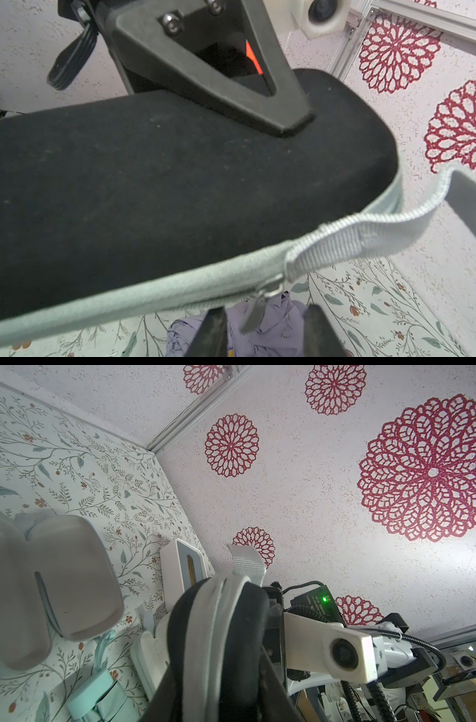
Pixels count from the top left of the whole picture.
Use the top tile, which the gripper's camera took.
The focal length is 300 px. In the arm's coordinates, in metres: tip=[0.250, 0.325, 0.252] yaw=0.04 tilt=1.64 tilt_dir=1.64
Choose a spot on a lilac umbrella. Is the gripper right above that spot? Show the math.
Lilac umbrella: at (277, 353)
Going straight down, the gripper lands at: (267, 323)
Error right in the image ≈ 0.088 m
Error up in the image ≈ 0.143 m, ignoring height (the point only appears below the landing spot because of the viewpoint)
Image right, in the arm's axes = (cos(yaw), sin(yaw)) = (cos(0.04), sin(0.04)) = (0.999, 0.040)
Image up, in the arm's axes = (-sin(yaw), cos(yaw)) = (-0.040, 0.999)
Move = error right × image right + error up × image up = 0.088 × (0.999, 0.040) + 0.143 × (-0.040, 0.999) = (0.082, 0.146) m
Target = tip + move = (0.250, 0.325) + (0.082, 0.146) = (0.332, 0.471) m
Distance to move = √(0.082² + 0.146²) = 0.167 m
Lined up (within 0.02 m)? 0.167 ≥ 0.02, so no
